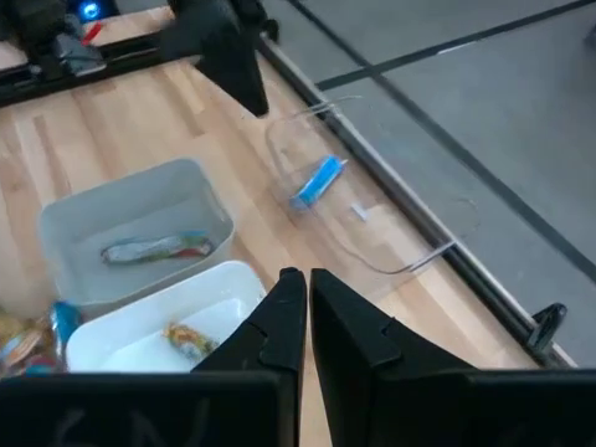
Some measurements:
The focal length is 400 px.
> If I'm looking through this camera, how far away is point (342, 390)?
I'd say 7.8 centimetres.
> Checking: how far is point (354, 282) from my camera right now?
53.0 centimetres from the camera.
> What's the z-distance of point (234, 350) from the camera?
Roughly 6.3 centimetres.
